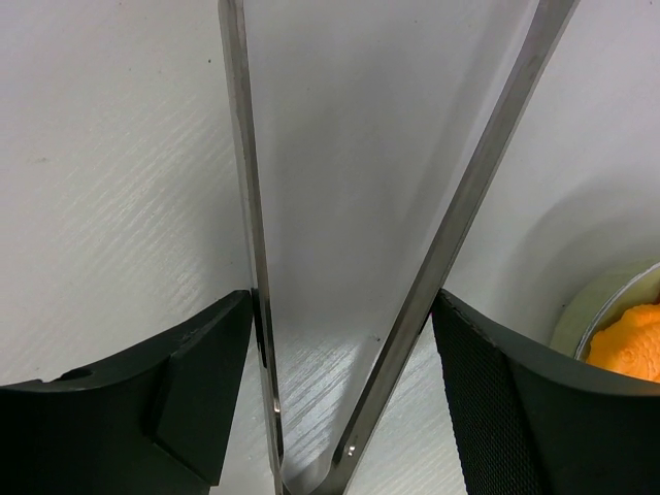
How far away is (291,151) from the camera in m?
0.143

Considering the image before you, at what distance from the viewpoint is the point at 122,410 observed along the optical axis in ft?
0.214

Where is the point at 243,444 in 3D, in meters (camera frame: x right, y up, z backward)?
(-0.037, -0.080, -0.163)

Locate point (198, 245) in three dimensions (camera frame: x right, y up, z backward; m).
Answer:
(-0.050, 0.001, -0.147)

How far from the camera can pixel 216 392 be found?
4.36 inches

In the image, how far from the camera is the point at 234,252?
14.8cm

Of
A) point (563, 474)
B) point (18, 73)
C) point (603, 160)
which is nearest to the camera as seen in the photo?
point (563, 474)

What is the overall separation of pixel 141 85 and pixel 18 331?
101 mm

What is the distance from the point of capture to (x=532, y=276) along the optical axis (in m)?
0.159

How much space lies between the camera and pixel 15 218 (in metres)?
0.139

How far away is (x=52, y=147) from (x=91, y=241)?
0.112 ft

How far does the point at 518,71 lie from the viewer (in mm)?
143

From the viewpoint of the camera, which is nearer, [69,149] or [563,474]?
[563,474]

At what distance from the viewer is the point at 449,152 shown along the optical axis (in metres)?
0.147

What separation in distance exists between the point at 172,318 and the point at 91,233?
0.042 m

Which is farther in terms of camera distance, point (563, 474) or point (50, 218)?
point (50, 218)

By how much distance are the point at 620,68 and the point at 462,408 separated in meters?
0.136
